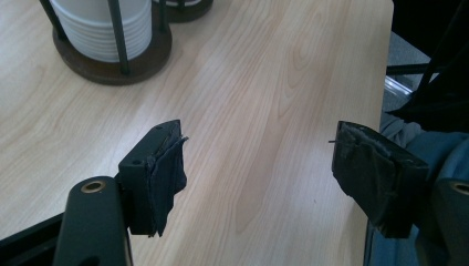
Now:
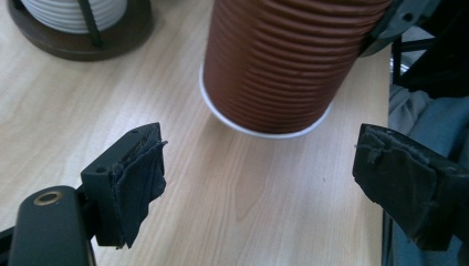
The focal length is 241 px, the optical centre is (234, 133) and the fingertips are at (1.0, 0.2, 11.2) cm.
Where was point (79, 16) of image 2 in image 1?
[112, 48]
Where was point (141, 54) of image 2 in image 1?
[161, 81]
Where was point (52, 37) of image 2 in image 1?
[88, 64]
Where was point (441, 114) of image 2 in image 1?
[425, 146]
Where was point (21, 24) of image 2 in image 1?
[62, 52]
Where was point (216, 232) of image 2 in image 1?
[217, 242]
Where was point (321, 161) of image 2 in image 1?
[313, 184]
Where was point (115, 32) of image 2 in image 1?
[140, 61]
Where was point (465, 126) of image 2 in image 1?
[442, 158]
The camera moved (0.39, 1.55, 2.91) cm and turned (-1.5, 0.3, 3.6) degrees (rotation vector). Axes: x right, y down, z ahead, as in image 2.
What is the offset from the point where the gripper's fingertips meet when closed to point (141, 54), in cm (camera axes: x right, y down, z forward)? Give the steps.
Match in image 1: (161, 81)
Lens distortion: small
With the camera's turn undone = (161, 81) rotated by (1.5, -0.3, -3.6) degrees = (156, 79)
Parallax in y = 79 - 54 = 25 px
Pixels from centre = 79 - 133 = -54 px
Depth = (focal length × move down - pixels from centre × move ahead) / parallax = (241 × 1.55 - (-54) × 2.91) / 25 = (373.55 - (-157.14)) / 25 = 530.69 / 25 = 21.2 cm
Right of the camera = (x - centre x) × depth / focal length = (141 - 234) × 21.2 / 241 = -8.2 cm
Down from the camera = (y - centre y) × depth / focal length = (54 - 133) × 21.2 / 241 = -6.9 cm
From the fingertips = (right, down, depth) - fingertips = (-8.2, -6.9, 21.2) - (1.0, 0.2, 11.2) = (-9.2, -7.1, 10.0) cm
Is that point where the fingertips would close? no
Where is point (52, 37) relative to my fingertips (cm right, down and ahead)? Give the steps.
Match in image 1: (88, 64)
Lens distortion: small
With the camera's turn undone = (88, 64) rotated by (1.5, -0.3, -3.6) degrees = (81, 66)
Parallax in x = 81 - 52 = 29 px
Pixels from centre = 81 - 234 = -153 px
Depth = (focal length × move right - pixels from centre × move ahead) / parallax = (241 × 0.39 - (-153) × 2.91) / 29 = (93.99 - (-445.23)) / 29 = 539.22 / 29 = 18.6 cm
Right of the camera ≈ -14.2 cm
Down from the camera ≈ -7.5 cm
From the fingertips = (right, down, depth) - fingertips = (-14.2, -7.5, 18.6) - (1.0, 0.2, 11.2) = (-15.2, -7.7, 7.4) cm
Is that point where the fingertips would close? no
